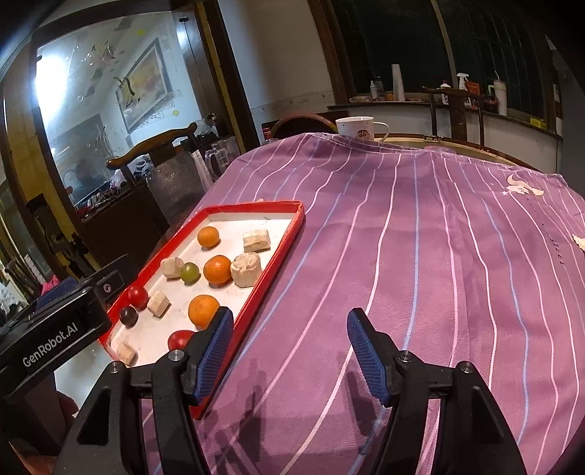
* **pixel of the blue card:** Not visible.
* **the purple cloth at x=439, y=256 depth estimate (m):** 0.215
* **pixel of the tray:** x=289, y=238
